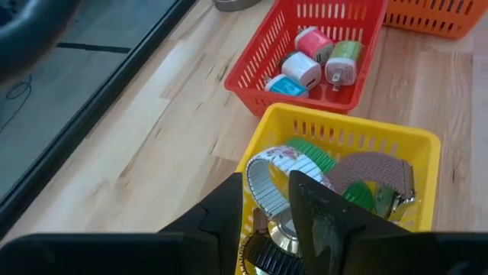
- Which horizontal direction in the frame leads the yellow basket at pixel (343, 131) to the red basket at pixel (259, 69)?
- left
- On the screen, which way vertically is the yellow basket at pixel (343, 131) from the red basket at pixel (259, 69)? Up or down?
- down
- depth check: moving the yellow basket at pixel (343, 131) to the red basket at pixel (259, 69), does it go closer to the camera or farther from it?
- farther
